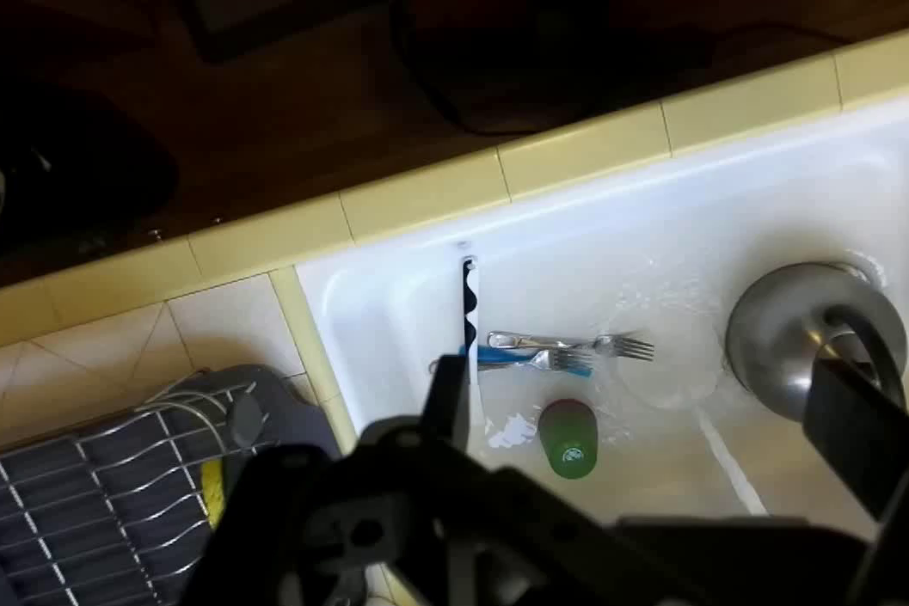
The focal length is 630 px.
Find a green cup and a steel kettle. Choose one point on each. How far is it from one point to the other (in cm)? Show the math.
Green cup: pixel (570, 447), depth ≈ 74.0 cm
Steel kettle: pixel (778, 334), depth ≈ 74.3 cm
Offset across the image ≈ 27.9 cm
Depth offset = 74.3 − 74.0 = 0.3 cm
Straight-line distance = √(offset across the image² + depth offset²) = √(27.9² + 0.3²) = 27.9 cm
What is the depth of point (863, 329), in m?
0.617
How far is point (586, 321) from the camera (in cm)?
81.1
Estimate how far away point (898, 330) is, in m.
0.718
